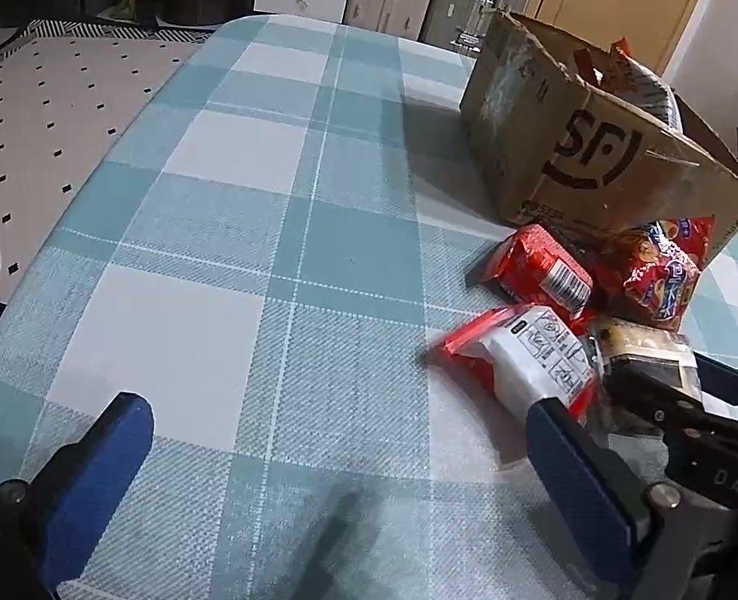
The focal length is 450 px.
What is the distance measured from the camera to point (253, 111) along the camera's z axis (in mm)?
338

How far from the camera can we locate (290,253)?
0.251 m

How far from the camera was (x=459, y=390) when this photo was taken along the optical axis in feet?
0.728

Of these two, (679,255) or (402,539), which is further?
(679,255)

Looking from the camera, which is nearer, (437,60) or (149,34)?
(437,60)

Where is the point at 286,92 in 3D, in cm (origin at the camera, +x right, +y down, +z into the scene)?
(-7.4, -18.9, 37.2)

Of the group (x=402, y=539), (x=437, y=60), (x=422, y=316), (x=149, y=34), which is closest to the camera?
(x=402, y=539)

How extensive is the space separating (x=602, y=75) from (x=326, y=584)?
1.244ft

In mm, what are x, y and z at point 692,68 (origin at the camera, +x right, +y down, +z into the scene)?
(2486, -1669, 2369)

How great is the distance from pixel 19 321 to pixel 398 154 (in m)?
0.293

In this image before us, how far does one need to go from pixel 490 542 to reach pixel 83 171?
3.979 ft

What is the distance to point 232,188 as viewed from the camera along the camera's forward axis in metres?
0.273

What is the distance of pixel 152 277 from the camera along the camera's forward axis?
0.702ft

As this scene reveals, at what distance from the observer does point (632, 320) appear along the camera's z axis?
259 millimetres

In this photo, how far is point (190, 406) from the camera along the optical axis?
179 millimetres

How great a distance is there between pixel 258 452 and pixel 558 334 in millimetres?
161

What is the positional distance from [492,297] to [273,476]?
0.169 m

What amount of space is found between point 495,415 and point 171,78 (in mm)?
381

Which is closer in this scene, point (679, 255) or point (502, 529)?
point (502, 529)

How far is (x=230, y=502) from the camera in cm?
15.8

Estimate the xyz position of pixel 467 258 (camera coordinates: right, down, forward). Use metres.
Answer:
(0.064, -0.027, 0.287)

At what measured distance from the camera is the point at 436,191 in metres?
0.326

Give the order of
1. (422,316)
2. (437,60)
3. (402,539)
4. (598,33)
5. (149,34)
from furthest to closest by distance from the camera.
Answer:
(598,33), (149,34), (437,60), (422,316), (402,539)
